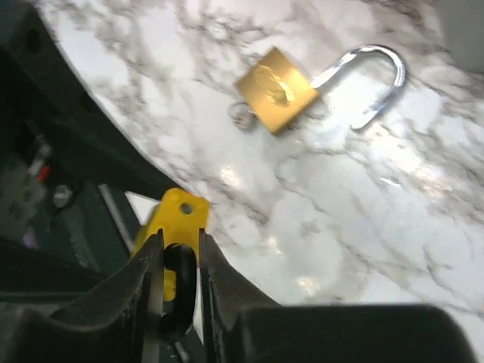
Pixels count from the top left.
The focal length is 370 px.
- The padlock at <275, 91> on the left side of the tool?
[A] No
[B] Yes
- A
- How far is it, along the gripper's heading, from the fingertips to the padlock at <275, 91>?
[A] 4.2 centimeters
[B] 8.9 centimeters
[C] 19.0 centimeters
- C
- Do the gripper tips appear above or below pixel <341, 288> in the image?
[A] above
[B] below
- A
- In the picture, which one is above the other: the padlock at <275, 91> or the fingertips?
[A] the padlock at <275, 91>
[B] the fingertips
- A
